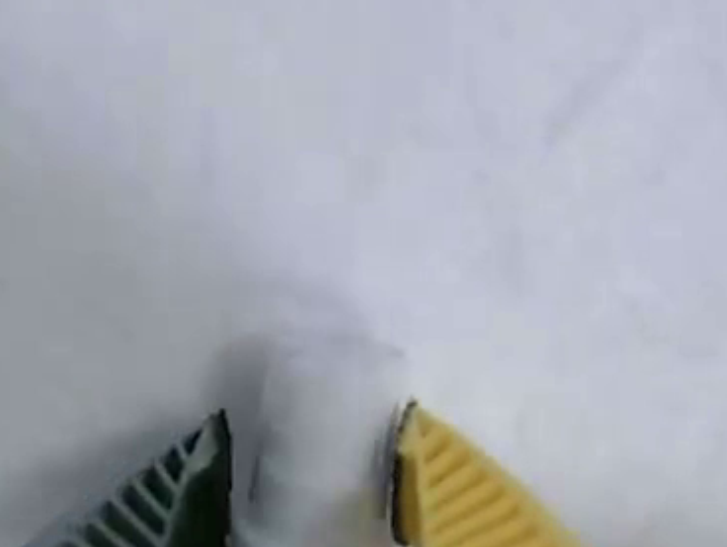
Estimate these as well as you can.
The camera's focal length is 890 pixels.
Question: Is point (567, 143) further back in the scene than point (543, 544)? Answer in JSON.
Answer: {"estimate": true}

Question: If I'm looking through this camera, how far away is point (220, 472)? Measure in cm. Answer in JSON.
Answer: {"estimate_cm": 11.4}

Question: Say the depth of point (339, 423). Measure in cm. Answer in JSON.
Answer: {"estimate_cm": 11.5}

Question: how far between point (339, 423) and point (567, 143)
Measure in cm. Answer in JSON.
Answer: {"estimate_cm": 5.1}

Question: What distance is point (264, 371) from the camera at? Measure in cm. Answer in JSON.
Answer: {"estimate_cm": 12.6}

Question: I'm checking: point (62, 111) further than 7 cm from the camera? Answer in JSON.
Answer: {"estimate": true}

